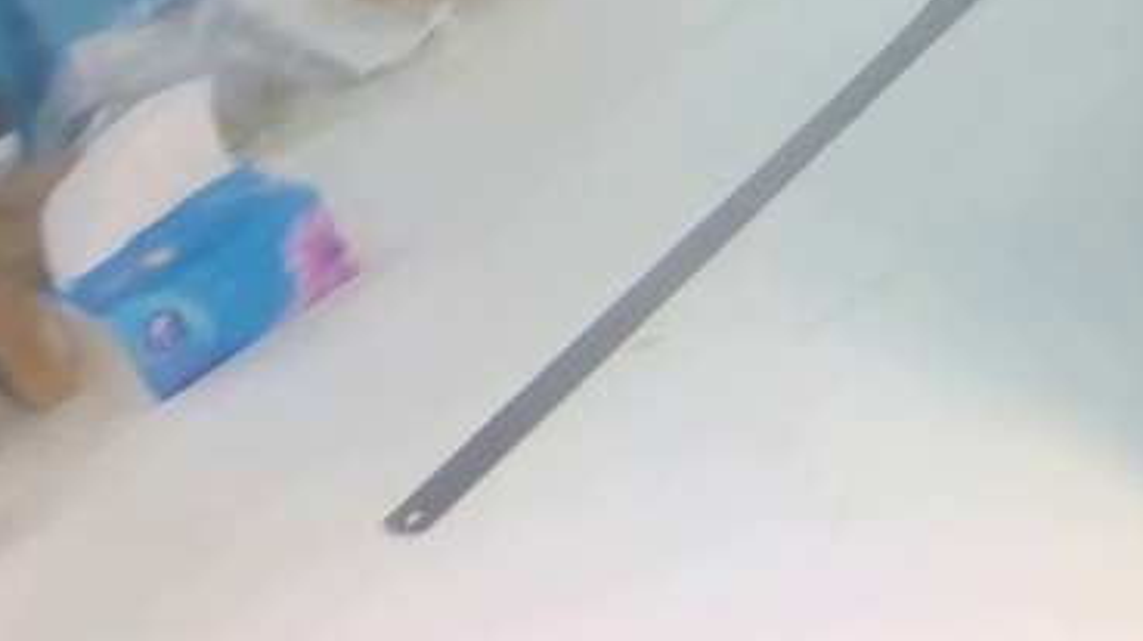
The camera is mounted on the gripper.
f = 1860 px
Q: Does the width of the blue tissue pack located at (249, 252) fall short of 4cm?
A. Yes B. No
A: B
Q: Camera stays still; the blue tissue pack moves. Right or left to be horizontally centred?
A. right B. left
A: A
